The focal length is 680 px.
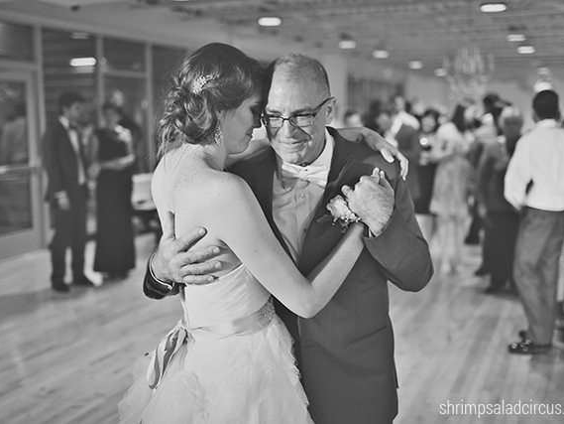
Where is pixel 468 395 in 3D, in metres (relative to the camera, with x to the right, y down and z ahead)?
(1.05, 1.03, 3.84)

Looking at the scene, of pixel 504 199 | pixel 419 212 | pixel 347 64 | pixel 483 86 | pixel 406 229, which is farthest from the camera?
pixel 347 64

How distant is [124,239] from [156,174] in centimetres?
509

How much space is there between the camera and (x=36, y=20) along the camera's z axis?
25.5 ft

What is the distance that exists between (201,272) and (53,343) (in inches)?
141

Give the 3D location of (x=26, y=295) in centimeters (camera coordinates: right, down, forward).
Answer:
(-230, 75, 613)

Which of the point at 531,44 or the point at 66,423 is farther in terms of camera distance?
the point at 531,44

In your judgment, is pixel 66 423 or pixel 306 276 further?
pixel 66 423

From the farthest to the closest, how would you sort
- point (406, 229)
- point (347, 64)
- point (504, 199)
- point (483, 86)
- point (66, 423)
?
point (347, 64)
point (483, 86)
point (504, 199)
point (66, 423)
point (406, 229)

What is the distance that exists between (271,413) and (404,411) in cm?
210

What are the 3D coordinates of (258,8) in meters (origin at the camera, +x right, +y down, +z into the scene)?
(-0.31, -2.63, 8.81)

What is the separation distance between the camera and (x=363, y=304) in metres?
1.81

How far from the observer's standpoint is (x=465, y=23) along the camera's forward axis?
1060 cm

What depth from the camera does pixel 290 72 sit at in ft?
5.45

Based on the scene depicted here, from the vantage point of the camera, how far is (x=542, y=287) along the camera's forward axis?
4.58 m

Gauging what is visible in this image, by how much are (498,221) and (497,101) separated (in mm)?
2080

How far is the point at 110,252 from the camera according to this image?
6699 millimetres

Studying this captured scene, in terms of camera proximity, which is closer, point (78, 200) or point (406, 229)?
point (406, 229)

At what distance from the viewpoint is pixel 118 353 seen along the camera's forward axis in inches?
182

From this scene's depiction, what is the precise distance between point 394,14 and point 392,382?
8.46m

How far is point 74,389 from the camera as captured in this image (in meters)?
3.97

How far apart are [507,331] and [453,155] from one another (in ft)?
7.87

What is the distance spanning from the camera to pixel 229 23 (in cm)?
1009
